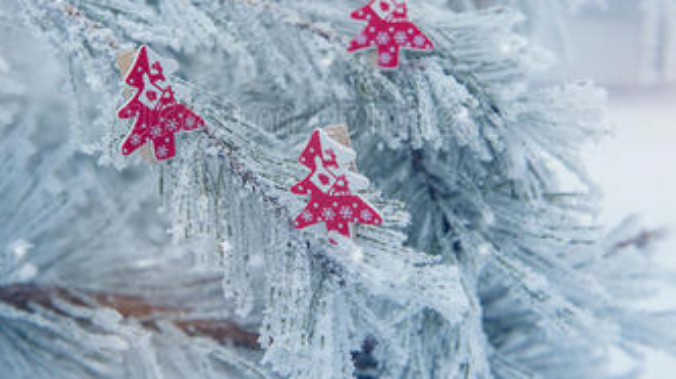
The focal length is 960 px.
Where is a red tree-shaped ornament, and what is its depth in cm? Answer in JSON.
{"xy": [153, 111], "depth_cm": 34.3}
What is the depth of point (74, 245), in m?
0.487
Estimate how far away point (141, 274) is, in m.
0.480
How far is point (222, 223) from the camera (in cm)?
33.7
